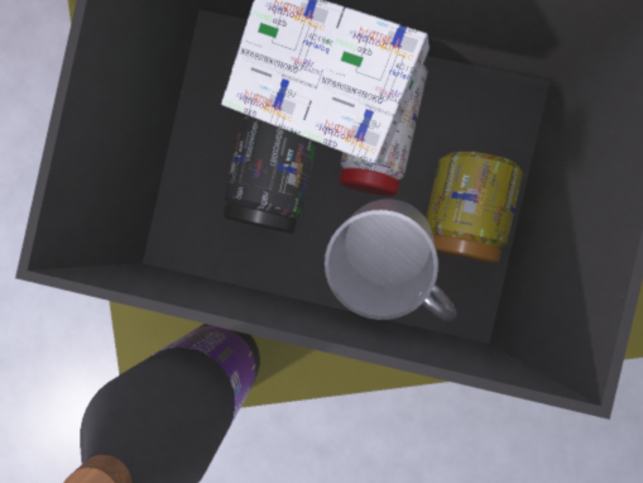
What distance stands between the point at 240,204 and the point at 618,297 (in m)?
0.313

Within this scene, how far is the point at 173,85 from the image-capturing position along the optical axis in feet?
1.724

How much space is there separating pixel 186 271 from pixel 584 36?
439 mm

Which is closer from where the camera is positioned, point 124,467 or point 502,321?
point 124,467

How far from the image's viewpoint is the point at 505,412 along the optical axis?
1156 mm

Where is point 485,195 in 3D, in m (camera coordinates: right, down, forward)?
(0.149, -0.042, 0.468)

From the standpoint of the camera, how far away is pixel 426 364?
1.081ft

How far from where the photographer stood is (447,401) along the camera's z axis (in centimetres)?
115.7

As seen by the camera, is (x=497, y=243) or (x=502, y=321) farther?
(x=502, y=321)

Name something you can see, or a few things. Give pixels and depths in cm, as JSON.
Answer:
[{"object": "box", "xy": [325, 71], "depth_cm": 35.1}, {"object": "mug", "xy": [385, 263], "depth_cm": 49.5}, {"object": "bottle", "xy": [159, 425], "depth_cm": 28.5}, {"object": "jar", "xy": [473, 205], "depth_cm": 46.9}]

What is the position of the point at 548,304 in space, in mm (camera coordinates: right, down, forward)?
(190, 52, 431)

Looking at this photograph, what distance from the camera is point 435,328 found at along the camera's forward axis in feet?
1.788

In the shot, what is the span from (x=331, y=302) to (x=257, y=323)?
0.709ft

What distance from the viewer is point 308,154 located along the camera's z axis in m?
0.490

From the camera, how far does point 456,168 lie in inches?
18.90

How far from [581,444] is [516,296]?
860mm

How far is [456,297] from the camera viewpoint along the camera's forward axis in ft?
1.790
